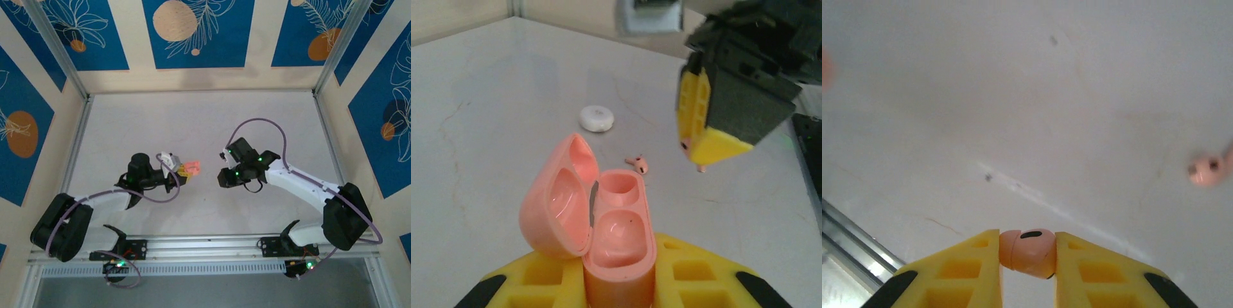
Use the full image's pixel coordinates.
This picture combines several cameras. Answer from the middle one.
| the white puck at (x=596, y=118) physical width | 4.9 cm |
| the white puck at (x=596, y=118) / the charging case at (x=615, y=241) distance | 28.4 cm |
| sensor-to-charging case at (x=615, y=241) distance | 7.6 cm |
